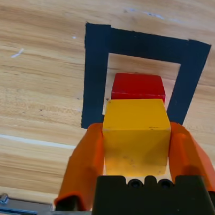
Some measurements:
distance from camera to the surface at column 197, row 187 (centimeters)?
Close to 7.3 centimeters.
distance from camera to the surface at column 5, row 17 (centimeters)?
Close to 17.8 centimeters.
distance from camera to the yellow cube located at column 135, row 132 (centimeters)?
Close to 12.4 centimeters.
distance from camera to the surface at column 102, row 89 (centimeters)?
Close to 19.8 centimeters.
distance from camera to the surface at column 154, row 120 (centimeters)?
Close to 12.9 centimeters.
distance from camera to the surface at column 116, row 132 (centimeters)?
Close to 12.6 centimeters.
